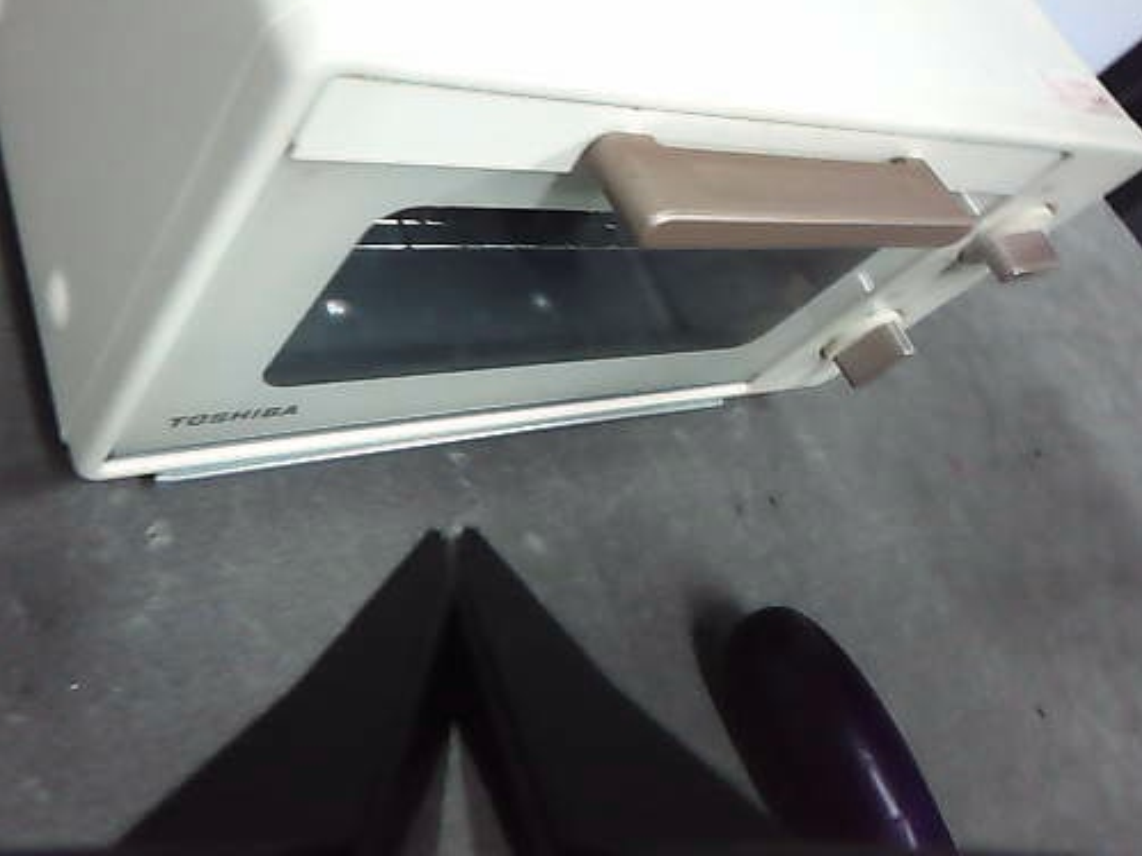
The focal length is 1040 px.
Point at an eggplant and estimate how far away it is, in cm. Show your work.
Position in the image: (831, 731)
Opposite edges: (756, 784), (889, 712)
Size in the image = √((889 − 756)² + (784 − 712)²) = 151 px
True size ≈ 5.5 cm
Depth = focal length × true size ÷ size in the image = 1040 × 5.5 ÷ 151 = 37.9 cm
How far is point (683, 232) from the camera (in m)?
0.239
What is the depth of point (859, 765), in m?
0.354
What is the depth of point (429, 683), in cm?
9.7
